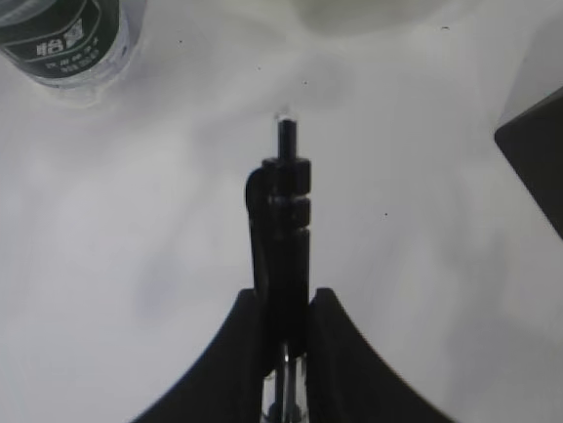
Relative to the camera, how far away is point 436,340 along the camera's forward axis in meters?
0.255

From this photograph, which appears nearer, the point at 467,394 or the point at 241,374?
the point at 241,374

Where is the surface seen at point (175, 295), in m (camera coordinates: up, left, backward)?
(-0.044, 0.056, -0.253)

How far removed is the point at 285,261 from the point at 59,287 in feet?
0.609

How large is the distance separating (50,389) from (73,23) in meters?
0.176

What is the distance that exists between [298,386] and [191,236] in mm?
150

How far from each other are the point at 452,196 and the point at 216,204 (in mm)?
129

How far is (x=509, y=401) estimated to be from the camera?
10.00 inches

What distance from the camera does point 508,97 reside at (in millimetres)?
269

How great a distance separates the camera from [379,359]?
3.37 inches

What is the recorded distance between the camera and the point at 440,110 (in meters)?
0.267

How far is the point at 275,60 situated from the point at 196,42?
4.5 centimetres

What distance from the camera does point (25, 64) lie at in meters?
0.216

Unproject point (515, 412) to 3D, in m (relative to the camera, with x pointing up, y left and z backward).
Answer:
(-0.105, -0.123, -0.253)

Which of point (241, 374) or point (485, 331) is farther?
point (485, 331)

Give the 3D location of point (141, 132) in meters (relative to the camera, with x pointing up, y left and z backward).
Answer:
(0.043, 0.076, -0.261)

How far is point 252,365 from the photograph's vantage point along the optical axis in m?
0.083

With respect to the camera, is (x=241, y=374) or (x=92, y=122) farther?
(x=92, y=122)

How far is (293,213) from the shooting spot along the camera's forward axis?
0.106 metres

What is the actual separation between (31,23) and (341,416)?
0.185m

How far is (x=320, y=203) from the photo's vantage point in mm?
260
